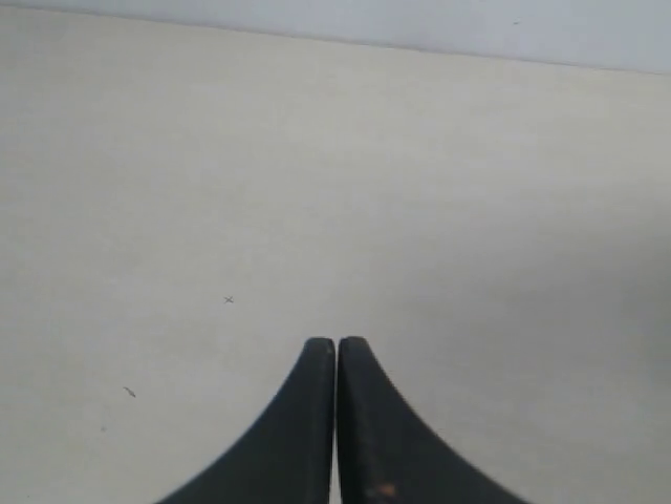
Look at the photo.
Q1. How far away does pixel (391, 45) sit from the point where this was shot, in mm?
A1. 656

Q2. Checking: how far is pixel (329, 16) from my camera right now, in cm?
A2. 65.9

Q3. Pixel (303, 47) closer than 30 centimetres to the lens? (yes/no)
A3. No

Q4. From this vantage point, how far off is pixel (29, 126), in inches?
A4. 25.7

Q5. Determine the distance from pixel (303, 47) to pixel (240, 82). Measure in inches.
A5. 3.9

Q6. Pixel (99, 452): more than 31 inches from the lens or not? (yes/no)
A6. No

